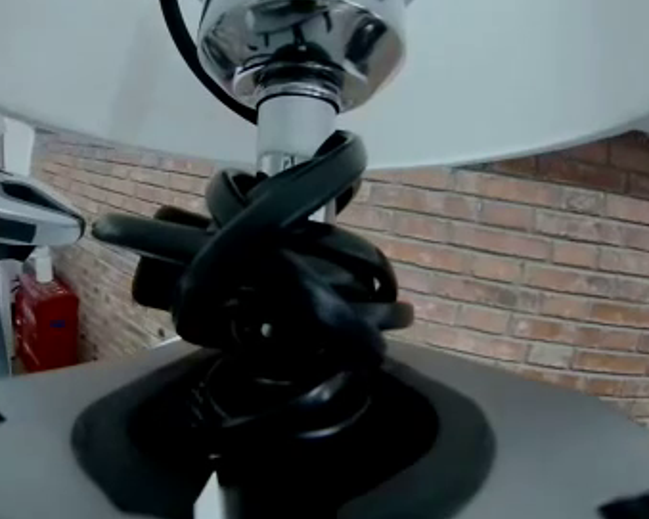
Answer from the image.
The point at 25,150 is more remote from the camera than the point at 370,238 by 528 mm.
From the viewpoint, the point at 108,184 is farther than the point at 62,202 by approximately 749 mm.
The distance of the point at 370,238 from the point at 508,263 is about 315 mm.
